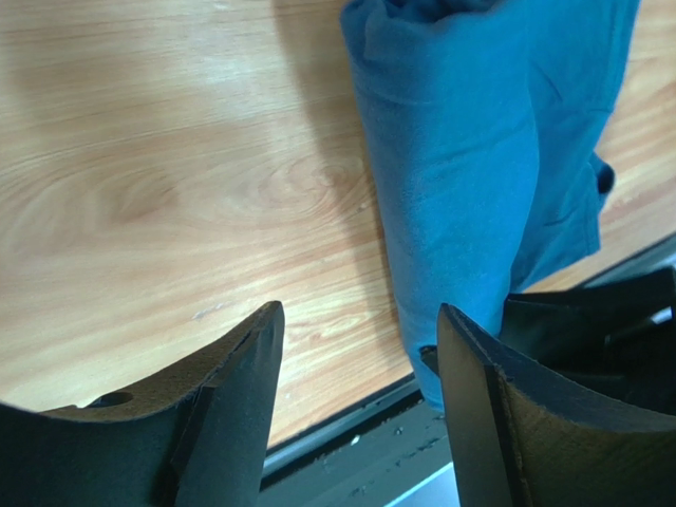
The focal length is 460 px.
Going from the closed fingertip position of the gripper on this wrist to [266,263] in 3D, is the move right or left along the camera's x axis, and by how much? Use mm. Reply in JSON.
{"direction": "left", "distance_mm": 39}

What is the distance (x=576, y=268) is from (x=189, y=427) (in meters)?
0.38

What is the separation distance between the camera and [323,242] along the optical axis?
217 mm

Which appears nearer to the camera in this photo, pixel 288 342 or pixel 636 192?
pixel 288 342

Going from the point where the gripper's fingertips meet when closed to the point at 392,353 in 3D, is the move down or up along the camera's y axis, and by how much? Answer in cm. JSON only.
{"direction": "down", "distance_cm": 4.5}

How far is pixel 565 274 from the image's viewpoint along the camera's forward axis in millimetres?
370

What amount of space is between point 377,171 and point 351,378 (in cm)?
15.5

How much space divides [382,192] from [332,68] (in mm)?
52

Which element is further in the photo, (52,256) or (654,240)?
(654,240)

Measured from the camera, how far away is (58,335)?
17.4 cm

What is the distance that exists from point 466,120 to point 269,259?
4.04 inches

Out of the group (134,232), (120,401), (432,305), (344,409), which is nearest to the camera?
(120,401)

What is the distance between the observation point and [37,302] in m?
0.16

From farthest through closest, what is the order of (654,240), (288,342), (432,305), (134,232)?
(654,240) > (288,342) > (432,305) > (134,232)

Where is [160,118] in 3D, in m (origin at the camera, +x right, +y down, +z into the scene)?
(-0.059, -0.045, 0.155)

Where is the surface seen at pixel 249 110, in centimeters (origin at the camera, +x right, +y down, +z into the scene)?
(-3.2, -5.2, 16.8)

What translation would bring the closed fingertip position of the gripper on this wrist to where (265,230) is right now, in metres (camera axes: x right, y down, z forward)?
(-0.038, -0.029, 0.049)

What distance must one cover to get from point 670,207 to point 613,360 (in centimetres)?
27.7

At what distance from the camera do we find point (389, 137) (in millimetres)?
160

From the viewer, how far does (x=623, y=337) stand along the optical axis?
233mm

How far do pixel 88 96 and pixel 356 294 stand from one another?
153 mm

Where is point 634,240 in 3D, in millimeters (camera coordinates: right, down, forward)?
(279, -13, 411)

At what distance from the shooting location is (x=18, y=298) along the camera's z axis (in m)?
0.16

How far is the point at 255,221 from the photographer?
193 mm

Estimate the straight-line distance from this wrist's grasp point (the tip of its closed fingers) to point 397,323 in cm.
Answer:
13.7

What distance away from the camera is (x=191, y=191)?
17.3 cm

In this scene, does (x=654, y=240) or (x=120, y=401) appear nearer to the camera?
(x=120, y=401)
